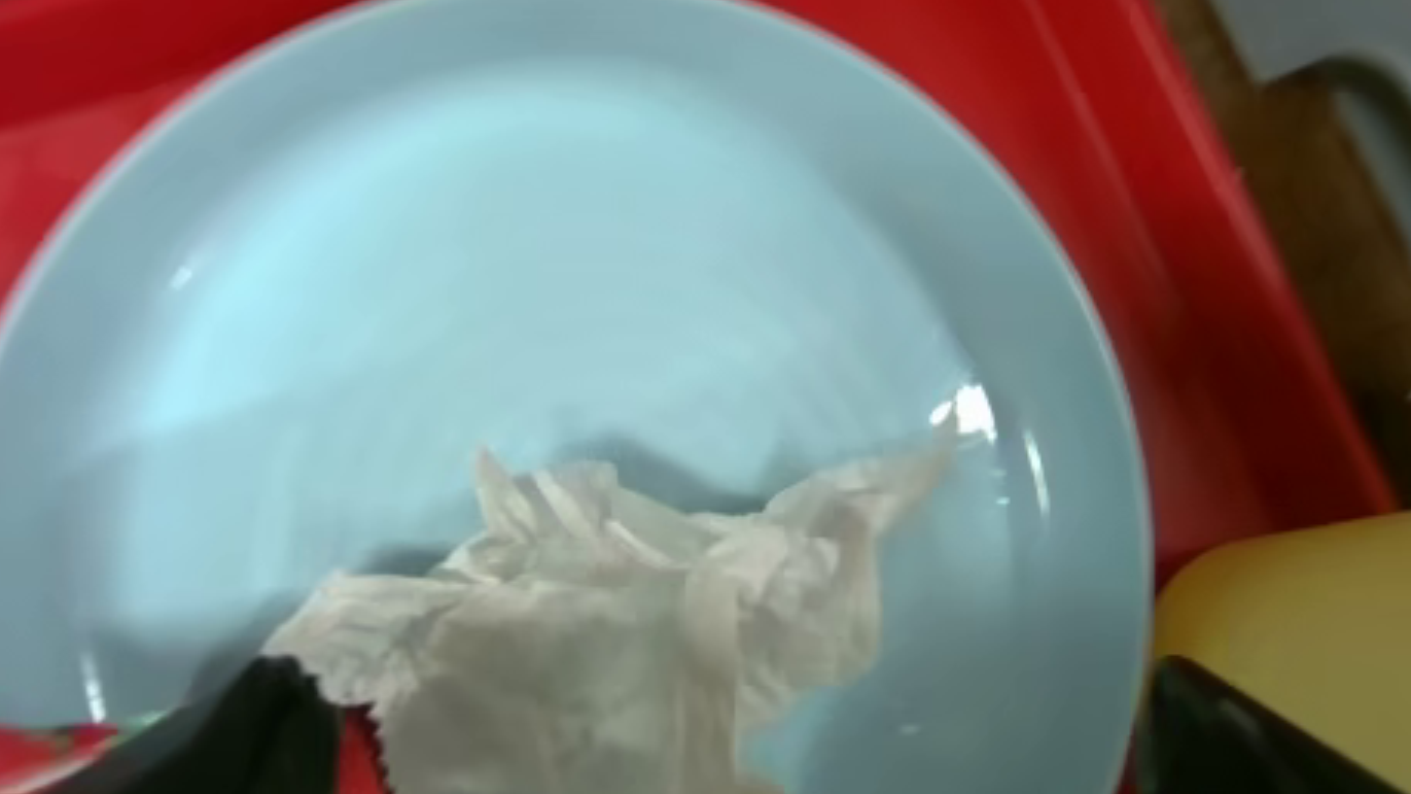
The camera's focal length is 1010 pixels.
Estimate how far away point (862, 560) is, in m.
0.168
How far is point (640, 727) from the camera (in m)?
0.146
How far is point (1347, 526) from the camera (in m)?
0.164
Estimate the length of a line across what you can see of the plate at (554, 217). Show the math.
Actual span ≈ 18.0 cm
Edge pixels: (12, 295), (1145, 520)
Span in the image = √((1145 − 12)² + (520 − 295)²) = 1155 px
